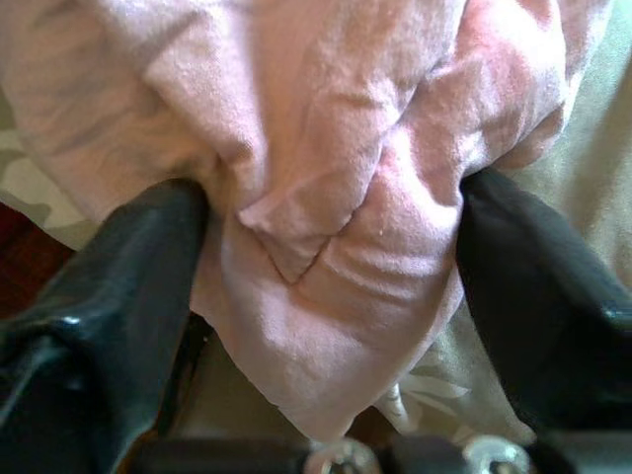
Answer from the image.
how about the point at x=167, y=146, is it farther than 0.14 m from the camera no
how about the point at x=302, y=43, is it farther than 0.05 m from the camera yes
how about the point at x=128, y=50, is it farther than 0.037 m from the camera yes
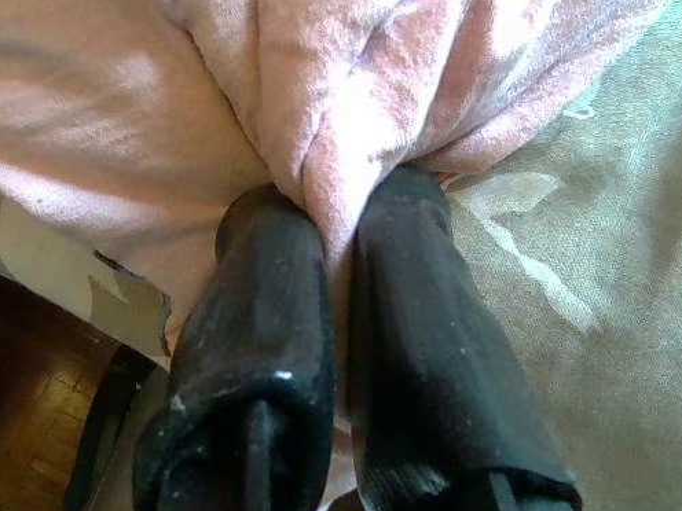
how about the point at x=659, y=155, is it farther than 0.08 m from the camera yes
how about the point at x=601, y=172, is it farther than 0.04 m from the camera yes
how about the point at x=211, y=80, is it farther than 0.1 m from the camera no
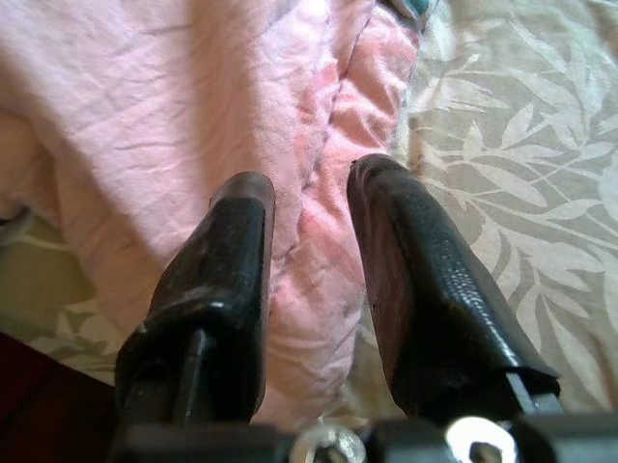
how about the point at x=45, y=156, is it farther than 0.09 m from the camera yes
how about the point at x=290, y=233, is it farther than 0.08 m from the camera yes
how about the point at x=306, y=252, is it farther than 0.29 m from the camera no
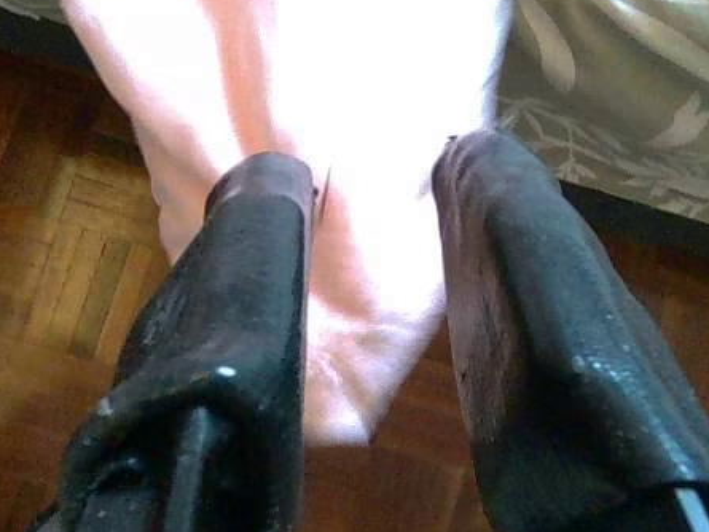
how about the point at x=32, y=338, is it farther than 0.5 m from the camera yes
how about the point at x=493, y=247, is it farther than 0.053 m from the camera yes
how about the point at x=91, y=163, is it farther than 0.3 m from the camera yes
